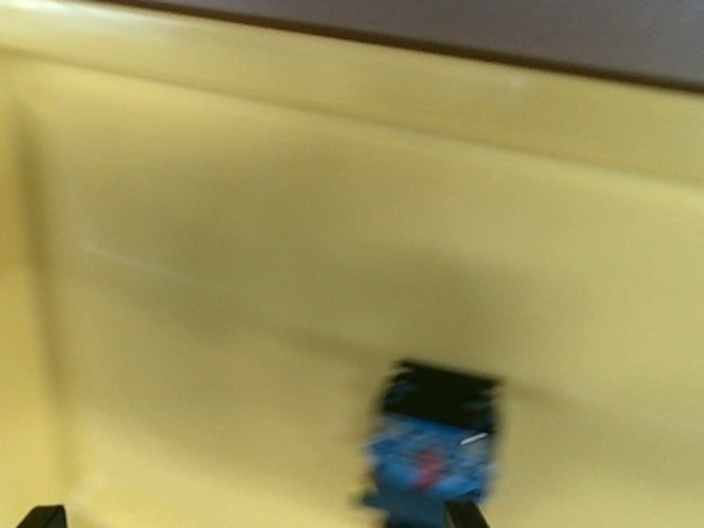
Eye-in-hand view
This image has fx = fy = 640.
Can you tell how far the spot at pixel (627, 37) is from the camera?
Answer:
14.8 cm
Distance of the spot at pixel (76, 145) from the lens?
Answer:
20.5 cm
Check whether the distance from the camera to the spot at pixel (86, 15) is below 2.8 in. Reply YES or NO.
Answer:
NO
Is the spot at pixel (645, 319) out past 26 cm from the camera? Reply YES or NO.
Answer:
NO
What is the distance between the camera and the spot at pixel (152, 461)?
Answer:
26.2 cm
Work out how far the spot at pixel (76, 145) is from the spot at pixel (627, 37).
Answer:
16.3 cm
